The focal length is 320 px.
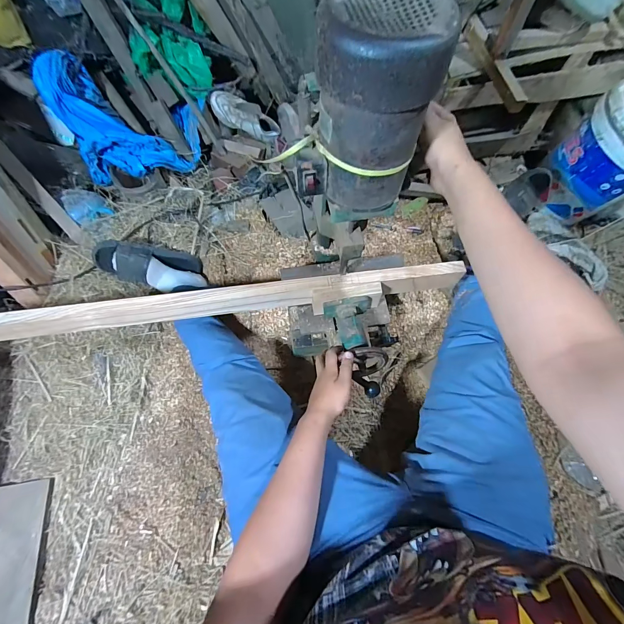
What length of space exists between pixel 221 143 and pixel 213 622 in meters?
1.251

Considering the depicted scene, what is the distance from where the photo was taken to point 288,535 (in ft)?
1.298

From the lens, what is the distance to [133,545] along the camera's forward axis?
0.738 m

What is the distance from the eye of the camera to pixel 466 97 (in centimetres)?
92.1

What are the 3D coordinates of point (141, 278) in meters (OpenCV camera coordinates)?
(-0.500, -0.098, 0.948)

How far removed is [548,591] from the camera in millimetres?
220

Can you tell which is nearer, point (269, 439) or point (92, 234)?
point (269, 439)

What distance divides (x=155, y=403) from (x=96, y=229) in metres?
0.594

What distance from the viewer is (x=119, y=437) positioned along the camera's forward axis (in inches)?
32.51

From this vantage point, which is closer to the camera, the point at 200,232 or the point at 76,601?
the point at 76,601

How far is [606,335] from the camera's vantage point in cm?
27.7

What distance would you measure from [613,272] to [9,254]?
1805 mm

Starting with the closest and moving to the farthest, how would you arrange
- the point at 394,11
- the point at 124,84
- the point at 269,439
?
1. the point at 394,11
2. the point at 269,439
3. the point at 124,84

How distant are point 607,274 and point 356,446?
3.106 feet

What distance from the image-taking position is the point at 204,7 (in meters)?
0.981

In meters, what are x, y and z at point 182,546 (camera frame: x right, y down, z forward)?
(-0.295, 0.535, 0.740)

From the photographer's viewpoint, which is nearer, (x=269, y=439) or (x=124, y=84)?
(x=269, y=439)

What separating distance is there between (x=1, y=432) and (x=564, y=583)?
117.3cm

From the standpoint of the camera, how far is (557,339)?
0.965 ft

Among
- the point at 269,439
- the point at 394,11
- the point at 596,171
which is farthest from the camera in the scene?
the point at 596,171

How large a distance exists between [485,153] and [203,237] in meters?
1.049

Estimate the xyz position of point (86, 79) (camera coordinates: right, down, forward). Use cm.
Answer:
(-70.1, -72.2, 100.4)

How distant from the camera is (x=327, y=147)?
0.387 metres
